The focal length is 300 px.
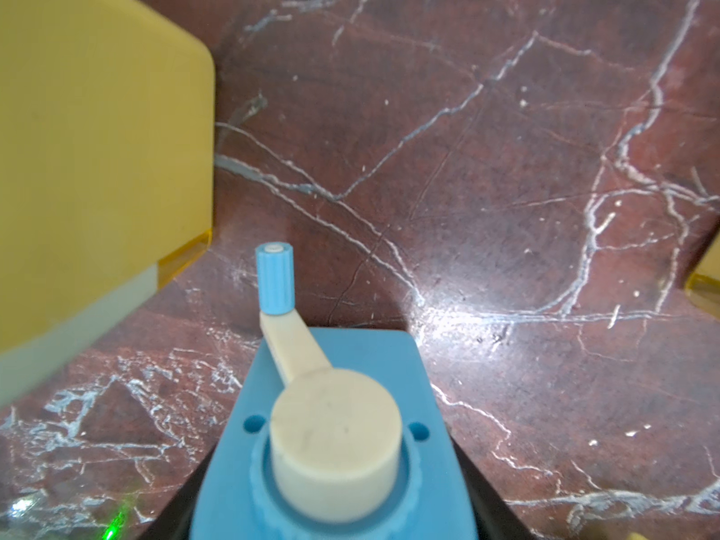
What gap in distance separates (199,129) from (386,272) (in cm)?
7.3

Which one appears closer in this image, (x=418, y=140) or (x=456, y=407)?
(x=418, y=140)

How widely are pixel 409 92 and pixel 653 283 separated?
106mm

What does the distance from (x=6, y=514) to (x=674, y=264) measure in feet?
1.137

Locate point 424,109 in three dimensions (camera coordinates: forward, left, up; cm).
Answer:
(9.2, -1.9, 4.5)

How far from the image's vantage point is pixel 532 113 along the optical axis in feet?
0.309

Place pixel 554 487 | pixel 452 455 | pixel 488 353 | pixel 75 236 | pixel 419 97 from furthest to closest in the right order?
pixel 554 487, pixel 488 353, pixel 419 97, pixel 452 455, pixel 75 236

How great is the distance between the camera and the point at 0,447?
0.460ft

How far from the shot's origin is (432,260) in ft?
0.361

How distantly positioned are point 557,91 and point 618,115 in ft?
0.065

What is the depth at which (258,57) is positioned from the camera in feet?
0.280

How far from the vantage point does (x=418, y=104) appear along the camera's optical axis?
0.301 ft

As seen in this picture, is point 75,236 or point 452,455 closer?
point 75,236

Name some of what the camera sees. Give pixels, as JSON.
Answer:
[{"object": "light blue pencil sharpener", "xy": [375, 354]}]

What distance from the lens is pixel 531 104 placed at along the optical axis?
3.67 inches

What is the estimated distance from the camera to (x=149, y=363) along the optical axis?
0.123 meters

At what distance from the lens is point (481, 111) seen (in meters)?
0.093

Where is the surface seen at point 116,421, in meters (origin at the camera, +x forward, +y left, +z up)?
(0.135, 0.117, -0.068)
